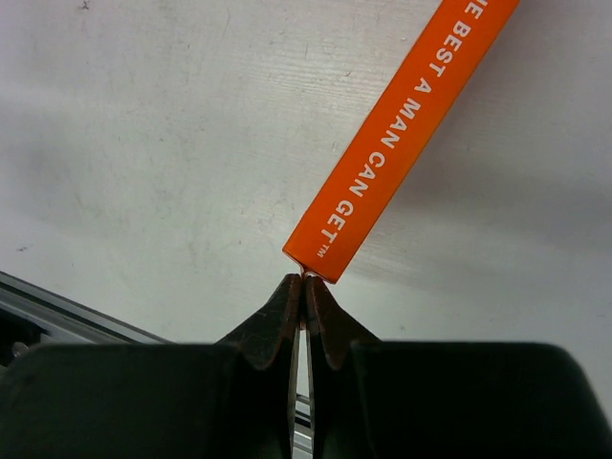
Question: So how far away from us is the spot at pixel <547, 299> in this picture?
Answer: Estimated at 251 mm.

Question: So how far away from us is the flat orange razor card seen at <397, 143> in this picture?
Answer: Estimated at 137 mm.

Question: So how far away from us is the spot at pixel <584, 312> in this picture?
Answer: Estimated at 245 mm.

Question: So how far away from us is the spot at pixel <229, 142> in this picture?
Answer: Estimated at 303 mm.

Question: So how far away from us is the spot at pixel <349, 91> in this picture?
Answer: Estimated at 265 mm.

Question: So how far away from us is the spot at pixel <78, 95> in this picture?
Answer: Estimated at 342 mm.

